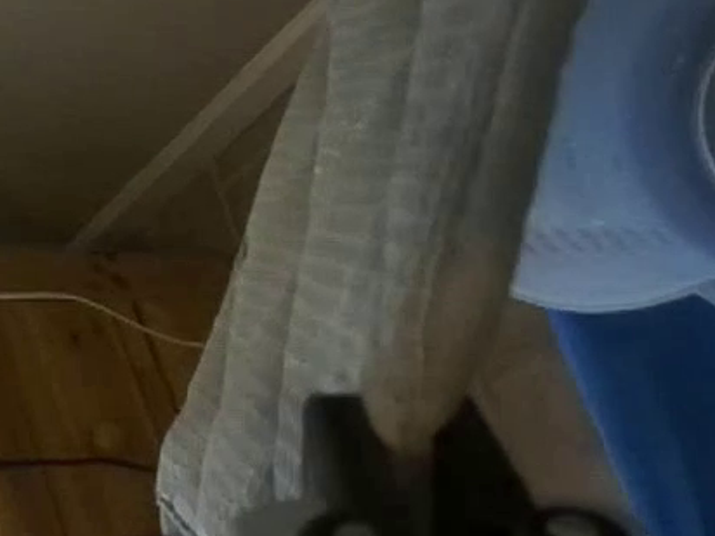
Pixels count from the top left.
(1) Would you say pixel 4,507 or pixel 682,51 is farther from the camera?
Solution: pixel 4,507
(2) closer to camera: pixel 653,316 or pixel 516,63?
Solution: pixel 516,63
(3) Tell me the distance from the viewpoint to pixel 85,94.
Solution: 65.8 inches
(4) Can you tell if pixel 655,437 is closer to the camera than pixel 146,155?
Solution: yes
